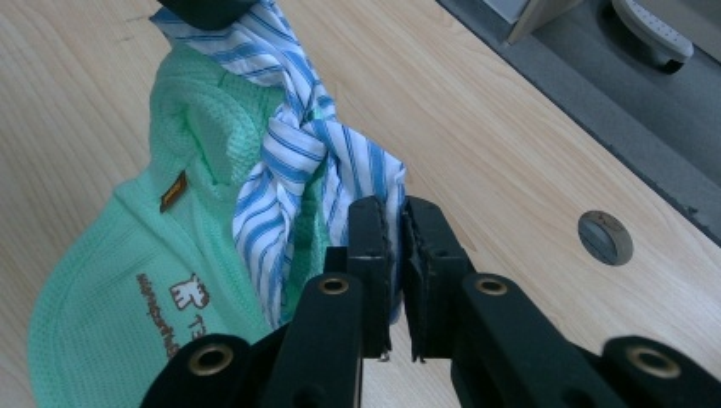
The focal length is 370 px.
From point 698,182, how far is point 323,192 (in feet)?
4.783

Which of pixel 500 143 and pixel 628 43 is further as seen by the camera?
pixel 628 43

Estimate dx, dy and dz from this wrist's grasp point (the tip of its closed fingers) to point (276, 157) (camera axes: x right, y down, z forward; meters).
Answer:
(-0.031, -0.019, -0.012)

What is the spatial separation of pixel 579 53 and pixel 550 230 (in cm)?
133.8

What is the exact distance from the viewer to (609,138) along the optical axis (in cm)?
114.8

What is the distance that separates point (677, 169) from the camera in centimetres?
113.1

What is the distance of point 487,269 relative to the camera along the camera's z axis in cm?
27.0

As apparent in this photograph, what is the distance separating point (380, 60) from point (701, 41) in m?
1.088

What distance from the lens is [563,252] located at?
288 millimetres

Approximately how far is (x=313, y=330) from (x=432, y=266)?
2.7 cm

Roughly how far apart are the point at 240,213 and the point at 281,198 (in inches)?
0.53

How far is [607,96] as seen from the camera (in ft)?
4.071

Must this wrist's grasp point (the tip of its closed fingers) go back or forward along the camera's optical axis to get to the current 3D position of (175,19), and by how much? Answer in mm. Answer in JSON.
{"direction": "forward", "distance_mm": 20}

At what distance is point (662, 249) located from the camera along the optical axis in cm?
30.5

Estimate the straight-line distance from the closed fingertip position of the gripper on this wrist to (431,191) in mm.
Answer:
188

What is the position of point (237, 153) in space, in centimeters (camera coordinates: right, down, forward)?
(-4.8, -1.9, 14.3)

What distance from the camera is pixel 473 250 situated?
276mm

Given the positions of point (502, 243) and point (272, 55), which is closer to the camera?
point (272, 55)

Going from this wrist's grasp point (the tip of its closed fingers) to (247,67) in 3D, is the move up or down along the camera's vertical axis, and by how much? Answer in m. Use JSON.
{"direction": "up", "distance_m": 0.049}

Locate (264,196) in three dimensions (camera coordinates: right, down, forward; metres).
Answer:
(-0.027, -0.002, 0.106)

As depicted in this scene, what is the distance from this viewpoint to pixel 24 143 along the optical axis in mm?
257

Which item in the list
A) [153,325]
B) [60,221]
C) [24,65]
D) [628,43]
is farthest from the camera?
[628,43]

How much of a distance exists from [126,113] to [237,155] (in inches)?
7.73

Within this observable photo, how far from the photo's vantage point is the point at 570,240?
0.295m

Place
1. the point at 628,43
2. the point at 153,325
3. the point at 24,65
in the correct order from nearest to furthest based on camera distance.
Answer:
the point at 153,325, the point at 24,65, the point at 628,43

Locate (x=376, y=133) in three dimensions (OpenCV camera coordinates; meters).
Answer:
(0.014, -0.059, 0.311)

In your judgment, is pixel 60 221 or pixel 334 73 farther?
pixel 334 73
